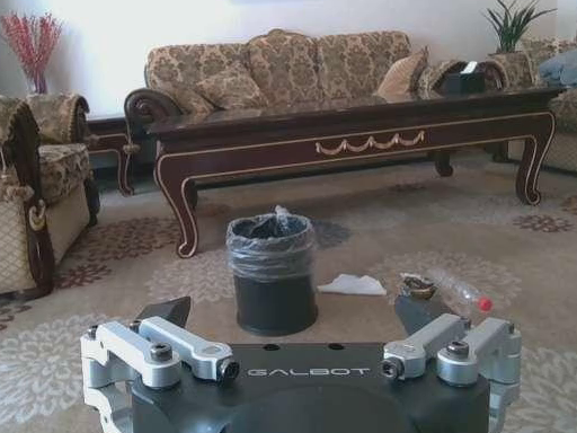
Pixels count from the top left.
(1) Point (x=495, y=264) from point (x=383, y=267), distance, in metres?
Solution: 0.352 m
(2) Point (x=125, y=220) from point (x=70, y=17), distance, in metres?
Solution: 1.910 m
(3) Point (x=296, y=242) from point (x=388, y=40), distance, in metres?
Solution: 2.852 m
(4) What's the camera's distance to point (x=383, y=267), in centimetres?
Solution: 148.9 cm
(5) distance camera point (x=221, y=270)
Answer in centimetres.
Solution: 158.0 cm
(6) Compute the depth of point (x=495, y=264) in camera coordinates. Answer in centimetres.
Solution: 145.2 cm
